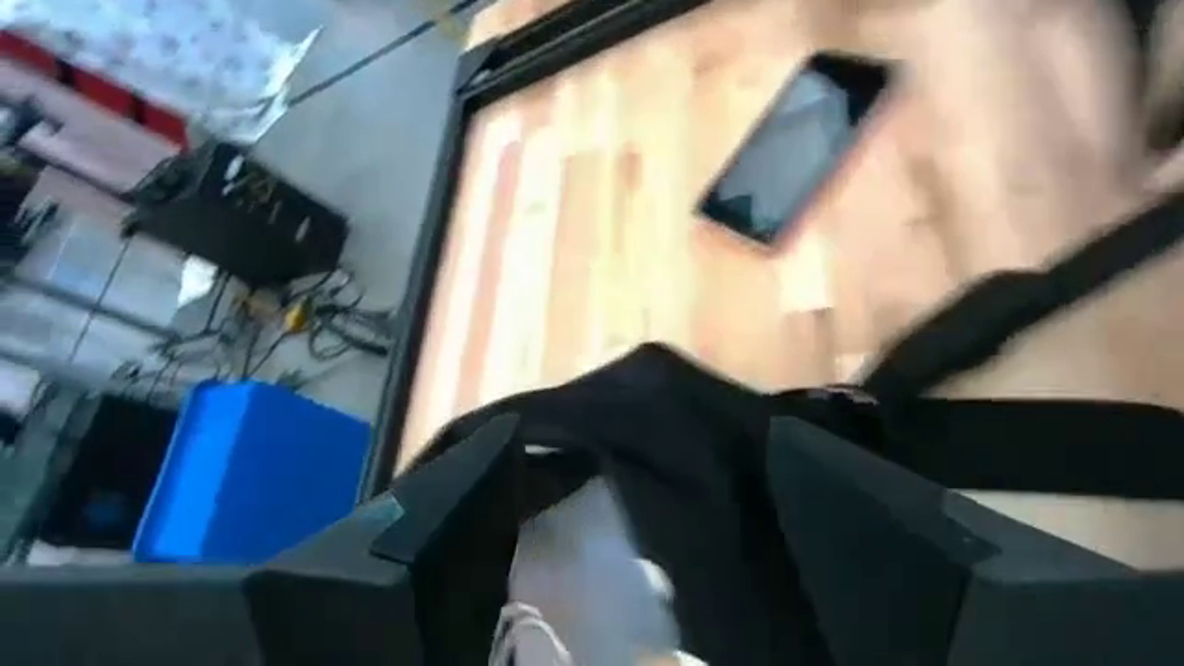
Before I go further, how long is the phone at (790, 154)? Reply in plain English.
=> Measured end to end, the phone at (790, 154) is approximately 15 cm.
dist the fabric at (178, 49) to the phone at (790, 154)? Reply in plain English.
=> The segment joining the fabric at (178, 49) and the phone at (790, 154) has a length of 391 cm.
